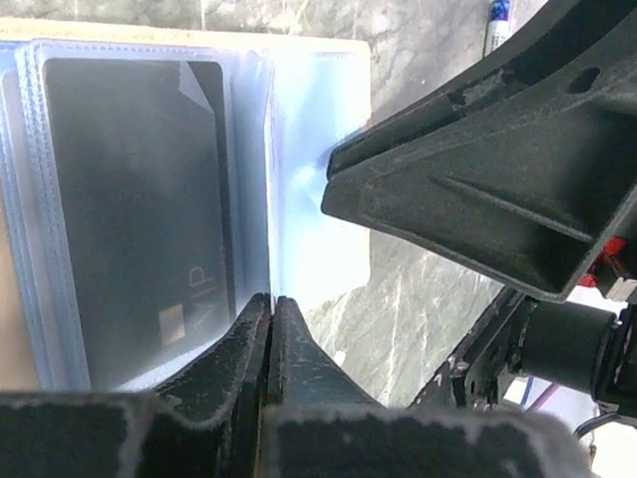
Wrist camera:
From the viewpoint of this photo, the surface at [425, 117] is 17.3 centimeters away.
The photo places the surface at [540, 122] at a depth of 14.5 centimeters.
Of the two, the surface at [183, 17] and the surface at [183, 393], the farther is the surface at [183, 17].
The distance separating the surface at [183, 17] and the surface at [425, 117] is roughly 8.1 centimeters.
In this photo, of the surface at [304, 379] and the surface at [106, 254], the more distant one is the surface at [106, 254].
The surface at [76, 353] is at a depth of 13.3 centimeters.
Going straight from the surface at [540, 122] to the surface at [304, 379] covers 10.3 centimeters.
